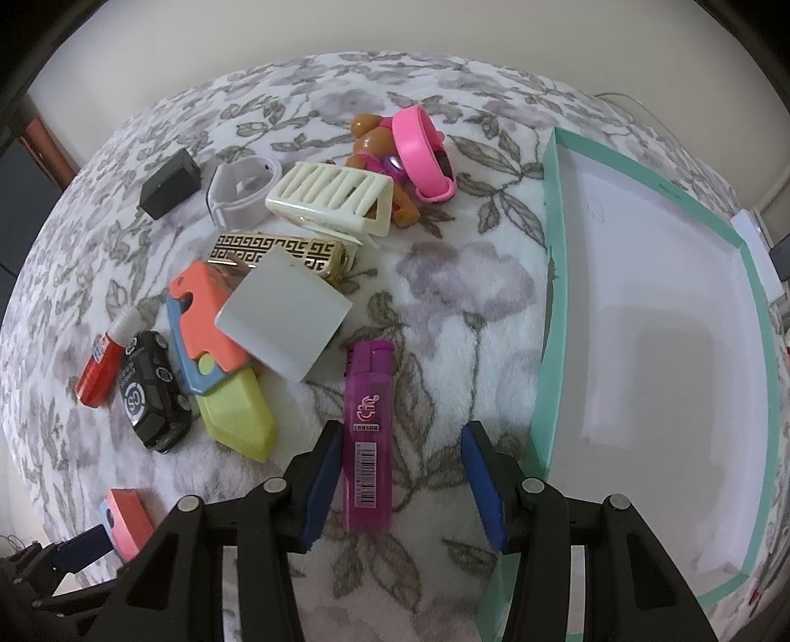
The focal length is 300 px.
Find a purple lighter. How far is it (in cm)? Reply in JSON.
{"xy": [369, 366], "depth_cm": 11.9}
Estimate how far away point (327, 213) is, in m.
0.109
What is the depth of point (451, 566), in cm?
10.4
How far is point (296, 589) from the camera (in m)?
0.100
